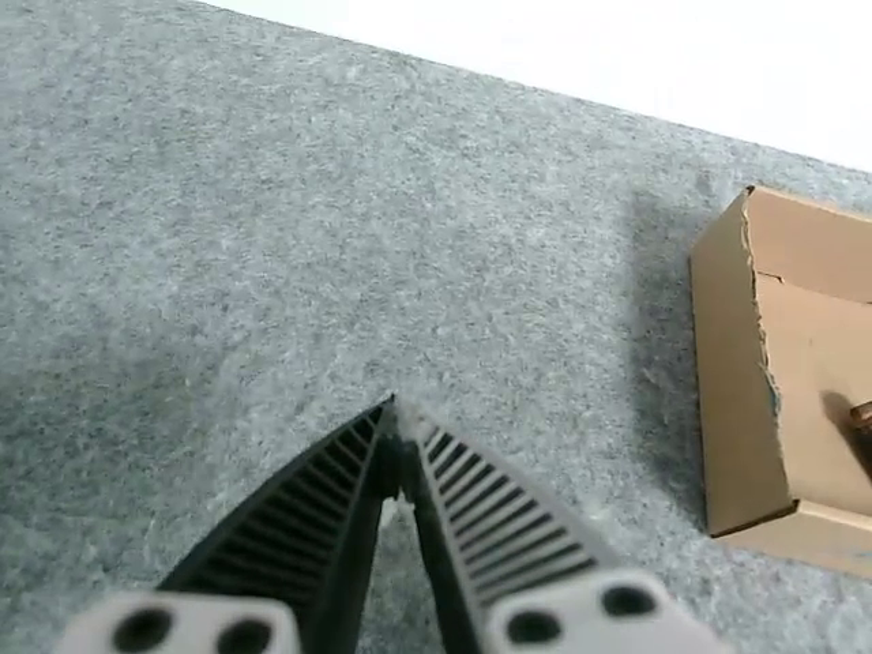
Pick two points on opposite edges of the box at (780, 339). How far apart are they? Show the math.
Real span ≈ 15.5 cm
Opposite edges: (780, 192), (780, 555)
Span in pixels = 555 − 192 = 363 px
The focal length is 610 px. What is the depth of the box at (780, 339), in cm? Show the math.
Depth = focal length × real span / span in pixels = 610 × 15.5 / 363 = 26.0 cm
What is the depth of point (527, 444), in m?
0.25
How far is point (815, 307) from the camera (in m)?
0.32
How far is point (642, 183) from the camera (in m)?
0.34
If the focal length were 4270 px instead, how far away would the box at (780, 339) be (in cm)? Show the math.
Depth = focal length × real span / span in pixels = 4270 × 15.5 / 363 = 182.3 cm
